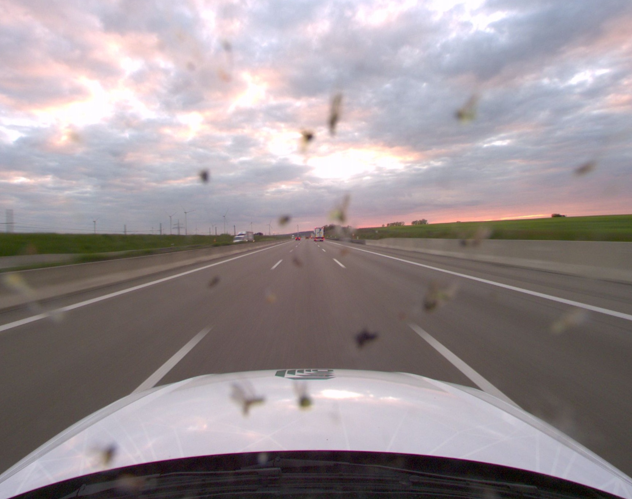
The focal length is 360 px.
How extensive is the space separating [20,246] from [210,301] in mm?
39113

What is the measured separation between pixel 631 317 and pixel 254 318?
642 cm

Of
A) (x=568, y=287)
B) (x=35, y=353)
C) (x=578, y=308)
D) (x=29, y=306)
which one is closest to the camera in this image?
(x=35, y=353)

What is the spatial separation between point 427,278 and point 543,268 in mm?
5642

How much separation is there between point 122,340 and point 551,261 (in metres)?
14.8

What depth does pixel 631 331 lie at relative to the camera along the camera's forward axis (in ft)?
18.2

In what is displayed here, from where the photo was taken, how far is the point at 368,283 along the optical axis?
1101cm

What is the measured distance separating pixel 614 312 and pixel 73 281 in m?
12.6

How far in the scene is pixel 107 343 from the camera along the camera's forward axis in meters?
4.95

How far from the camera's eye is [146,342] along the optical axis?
5059 mm

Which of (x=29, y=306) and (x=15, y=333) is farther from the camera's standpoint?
(x=29, y=306)

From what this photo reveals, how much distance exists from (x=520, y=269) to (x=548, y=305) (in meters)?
7.73

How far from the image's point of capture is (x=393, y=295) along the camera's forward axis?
8815 mm

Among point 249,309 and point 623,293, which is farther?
point 623,293

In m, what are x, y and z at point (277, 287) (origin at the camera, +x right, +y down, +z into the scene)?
(-1.18, 1.09, 10.58)

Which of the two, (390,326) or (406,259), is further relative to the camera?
(406,259)

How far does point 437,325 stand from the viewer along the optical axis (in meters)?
5.95

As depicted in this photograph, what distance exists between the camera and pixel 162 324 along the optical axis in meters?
6.14

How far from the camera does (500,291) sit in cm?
913

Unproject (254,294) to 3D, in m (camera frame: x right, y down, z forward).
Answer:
(-1.61, 1.13, 9.20)

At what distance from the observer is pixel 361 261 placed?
19.7m

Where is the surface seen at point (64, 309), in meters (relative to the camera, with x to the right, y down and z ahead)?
(-5.39, 1.25, 7.41)

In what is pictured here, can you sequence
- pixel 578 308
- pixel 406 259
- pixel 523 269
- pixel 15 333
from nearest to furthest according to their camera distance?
pixel 15 333
pixel 578 308
pixel 523 269
pixel 406 259
